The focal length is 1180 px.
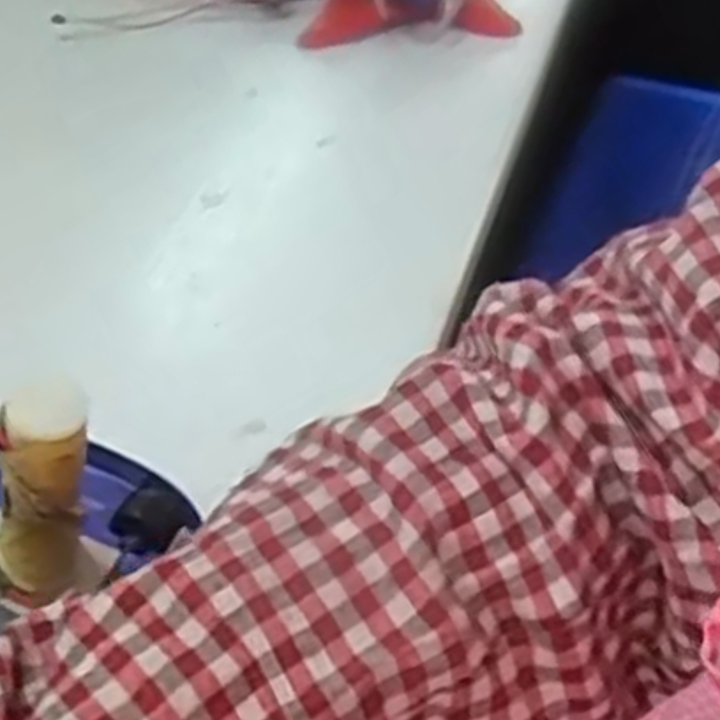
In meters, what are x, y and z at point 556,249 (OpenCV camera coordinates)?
(0.142, -0.081, 0.863)

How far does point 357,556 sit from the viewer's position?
0.274m

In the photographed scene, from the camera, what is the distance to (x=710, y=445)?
27.1cm

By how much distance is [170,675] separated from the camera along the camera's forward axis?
25.4cm

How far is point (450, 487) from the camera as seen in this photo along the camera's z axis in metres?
0.279

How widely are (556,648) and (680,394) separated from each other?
0.217 feet

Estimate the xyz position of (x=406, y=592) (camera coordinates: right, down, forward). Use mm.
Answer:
(10, 52, 268)

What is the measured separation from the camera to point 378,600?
27.0cm

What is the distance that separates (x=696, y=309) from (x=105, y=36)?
0.488 meters

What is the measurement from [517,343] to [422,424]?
31 millimetres

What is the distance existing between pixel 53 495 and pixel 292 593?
79mm

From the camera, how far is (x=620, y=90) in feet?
3.076

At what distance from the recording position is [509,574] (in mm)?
280

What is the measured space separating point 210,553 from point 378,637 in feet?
0.138

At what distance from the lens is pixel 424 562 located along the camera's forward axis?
269mm

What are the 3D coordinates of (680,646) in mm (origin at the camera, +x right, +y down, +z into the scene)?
(81, 72, 309)

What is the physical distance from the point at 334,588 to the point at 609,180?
65.5 cm

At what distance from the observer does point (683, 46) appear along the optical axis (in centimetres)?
125.5
